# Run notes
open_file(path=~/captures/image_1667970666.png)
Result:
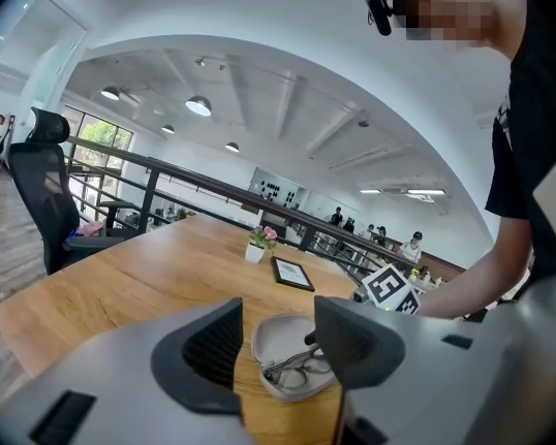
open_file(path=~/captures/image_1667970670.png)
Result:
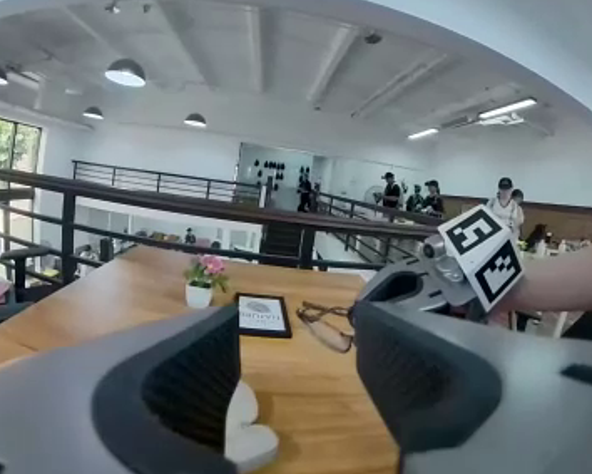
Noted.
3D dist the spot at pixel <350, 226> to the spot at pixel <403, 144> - 484.9 cm
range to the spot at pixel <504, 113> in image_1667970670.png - 308.6 cm
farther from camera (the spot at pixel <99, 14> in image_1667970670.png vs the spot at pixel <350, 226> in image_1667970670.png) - the spot at pixel <99, 14> in image_1667970670.png
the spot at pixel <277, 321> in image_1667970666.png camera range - 28.0 cm
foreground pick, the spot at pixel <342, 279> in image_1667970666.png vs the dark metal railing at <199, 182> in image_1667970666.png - the spot at pixel <342, 279> in image_1667970666.png
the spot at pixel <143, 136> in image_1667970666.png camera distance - 455.7 cm
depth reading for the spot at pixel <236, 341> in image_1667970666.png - 9.3 cm
